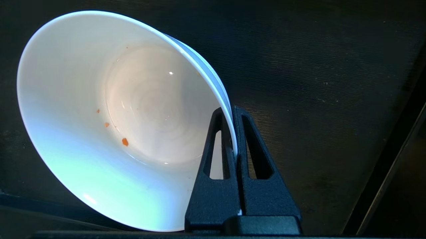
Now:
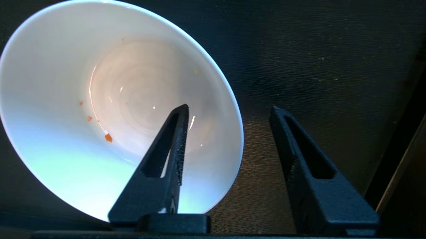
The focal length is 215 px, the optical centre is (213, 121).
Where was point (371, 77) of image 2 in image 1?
[366, 101]
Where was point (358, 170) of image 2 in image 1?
[353, 179]
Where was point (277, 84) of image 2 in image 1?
[287, 101]
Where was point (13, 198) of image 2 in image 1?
[43, 187]
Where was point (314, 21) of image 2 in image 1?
[321, 53]
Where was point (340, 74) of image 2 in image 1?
[341, 97]
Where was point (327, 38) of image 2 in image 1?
[331, 67]
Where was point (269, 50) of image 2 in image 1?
[283, 74]
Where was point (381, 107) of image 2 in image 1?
[373, 126]
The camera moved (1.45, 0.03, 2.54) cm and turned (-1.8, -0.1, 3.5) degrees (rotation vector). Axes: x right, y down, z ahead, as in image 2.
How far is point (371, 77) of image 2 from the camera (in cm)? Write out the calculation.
Match in image 1: (366, 101)
Lens distortion: small
Corrected for the turn = (366, 101) rotated by (1.8, 0.1, -3.5) degrees = (365, 85)
Parallax in y = 85 - 77 = 8 px, too small to triangulate
Depth by eye: about 12.6 cm
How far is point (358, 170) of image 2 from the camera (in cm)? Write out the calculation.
Match in image 1: (353, 179)
Lens distortion: small
Corrected for the turn = (353, 179) rotated by (1.8, 0.1, -3.5) degrees = (356, 163)
Parallax in y = 163 - 170 = -7 px, too small to triangulate
Depth by eye: about 15.1 cm
